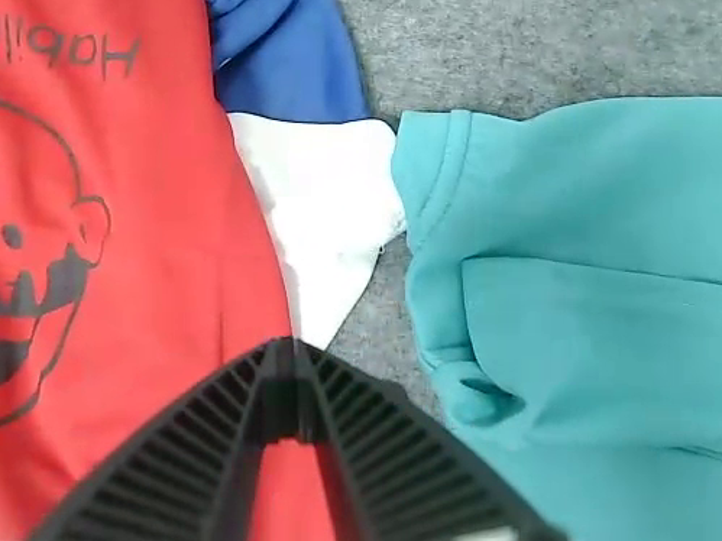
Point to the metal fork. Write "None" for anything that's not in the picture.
None
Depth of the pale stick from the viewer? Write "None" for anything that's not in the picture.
None
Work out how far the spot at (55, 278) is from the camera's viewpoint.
About 24.5 cm.
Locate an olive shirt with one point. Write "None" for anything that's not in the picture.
None
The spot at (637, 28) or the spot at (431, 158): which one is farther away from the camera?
It's the spot at (637, 28).
